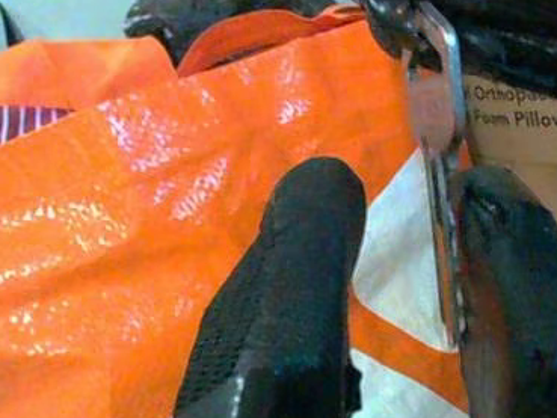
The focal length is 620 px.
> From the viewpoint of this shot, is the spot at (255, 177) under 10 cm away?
no
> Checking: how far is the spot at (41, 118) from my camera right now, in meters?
approximately 0.274 m
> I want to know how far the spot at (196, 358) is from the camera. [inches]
approximately 2.6 in
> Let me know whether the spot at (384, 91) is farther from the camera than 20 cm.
yes
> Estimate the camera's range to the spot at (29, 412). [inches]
approximately 10.1 in
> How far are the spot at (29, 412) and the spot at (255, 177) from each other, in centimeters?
approximately 12.6 cm
